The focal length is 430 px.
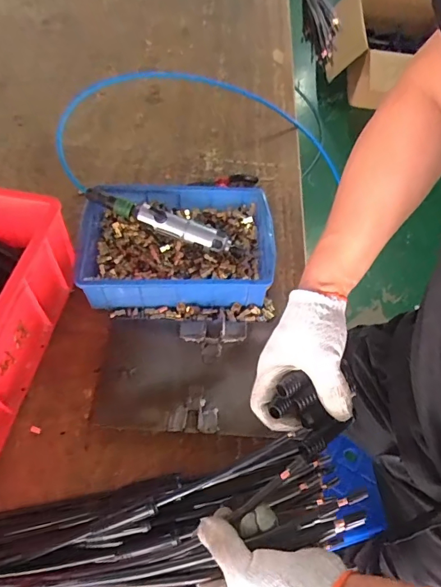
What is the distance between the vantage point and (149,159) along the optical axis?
2.967 feet

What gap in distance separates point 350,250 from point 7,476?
1.693 feet

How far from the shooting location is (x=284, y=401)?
414 mm

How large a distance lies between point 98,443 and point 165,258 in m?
0.311

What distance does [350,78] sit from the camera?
2.232m

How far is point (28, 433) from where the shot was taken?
23.33 inches

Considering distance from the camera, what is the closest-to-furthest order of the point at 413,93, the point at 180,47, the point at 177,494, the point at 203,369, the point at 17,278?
the point at 413,93
the point at 177,494
the point at 17,278
the point at 203,369
the point at 180,47

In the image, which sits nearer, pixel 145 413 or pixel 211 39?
pixel 145 413

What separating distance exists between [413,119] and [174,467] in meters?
0.501

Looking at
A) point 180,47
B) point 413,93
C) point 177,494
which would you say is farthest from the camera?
point 180,47

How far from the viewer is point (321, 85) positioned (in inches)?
88.78

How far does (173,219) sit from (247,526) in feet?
1.529

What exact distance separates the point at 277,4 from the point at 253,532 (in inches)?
55.22

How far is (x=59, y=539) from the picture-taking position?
18.86 inches

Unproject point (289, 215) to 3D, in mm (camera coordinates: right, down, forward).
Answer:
(134, -146, 831)

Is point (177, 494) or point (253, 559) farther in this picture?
point (177, 494)

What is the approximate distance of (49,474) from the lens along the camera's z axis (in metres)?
0.574

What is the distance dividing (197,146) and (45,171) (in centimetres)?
30.8

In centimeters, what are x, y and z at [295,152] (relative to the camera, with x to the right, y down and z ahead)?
(16.4, -30.2, 94.6)

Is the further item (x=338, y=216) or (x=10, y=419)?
(x=10, y=419)

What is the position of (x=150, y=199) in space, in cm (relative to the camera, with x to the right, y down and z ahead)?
(-11.6, -15.8, 74.7)

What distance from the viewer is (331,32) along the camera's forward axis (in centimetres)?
169.9

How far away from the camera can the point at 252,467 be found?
532mm
